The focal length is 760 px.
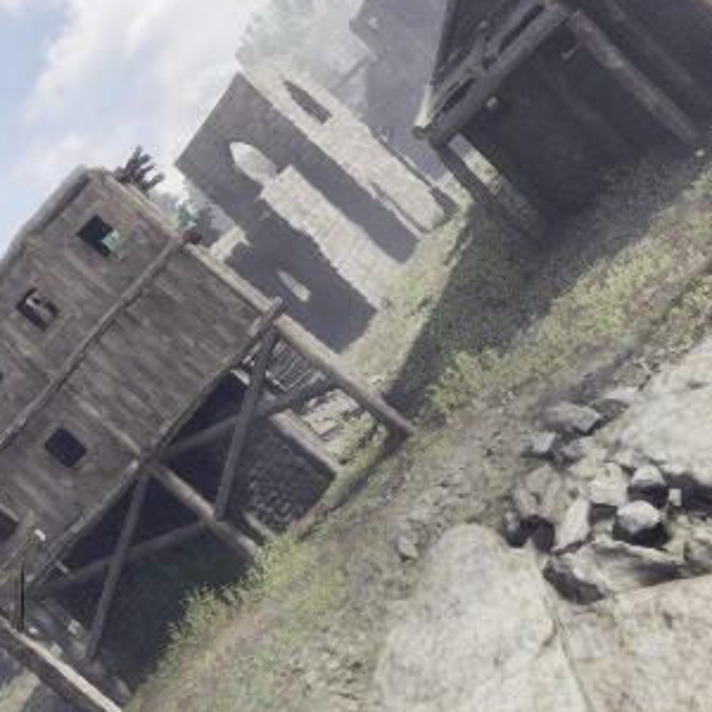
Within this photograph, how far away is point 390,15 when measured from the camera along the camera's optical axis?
45914 mm

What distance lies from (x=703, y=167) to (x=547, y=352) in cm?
496

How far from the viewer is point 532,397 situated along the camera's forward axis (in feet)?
49.2

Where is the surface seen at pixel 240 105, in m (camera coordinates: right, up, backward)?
(-5.46, 11.66, -34.20)

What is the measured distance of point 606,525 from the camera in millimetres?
11219

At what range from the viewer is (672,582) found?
9695 mm

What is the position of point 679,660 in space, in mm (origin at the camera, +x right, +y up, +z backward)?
(3299, -3159, -8687)

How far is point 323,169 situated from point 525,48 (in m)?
18.0

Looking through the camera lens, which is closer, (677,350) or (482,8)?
(677,350)

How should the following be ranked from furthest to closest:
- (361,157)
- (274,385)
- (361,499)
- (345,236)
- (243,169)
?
(243,169)
(361,157)
(345,236)
(274,385)
(361,499)

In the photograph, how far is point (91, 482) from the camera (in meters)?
18.1

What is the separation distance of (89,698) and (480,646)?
5.54 meters

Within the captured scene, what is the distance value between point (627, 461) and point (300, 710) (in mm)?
6049

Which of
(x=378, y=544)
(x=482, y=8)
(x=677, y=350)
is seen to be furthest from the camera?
(x=482, y=8)

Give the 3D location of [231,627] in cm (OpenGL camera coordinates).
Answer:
(-292, -611, -1729)

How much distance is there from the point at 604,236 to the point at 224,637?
497 inches

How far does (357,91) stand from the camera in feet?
231

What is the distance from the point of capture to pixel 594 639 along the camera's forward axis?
32.7ft

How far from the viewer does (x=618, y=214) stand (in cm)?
1870

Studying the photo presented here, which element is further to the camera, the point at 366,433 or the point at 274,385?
the point at 274,385

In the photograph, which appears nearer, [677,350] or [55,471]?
[677,350]

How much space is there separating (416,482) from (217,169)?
24.4 meters

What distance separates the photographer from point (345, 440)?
2295cm
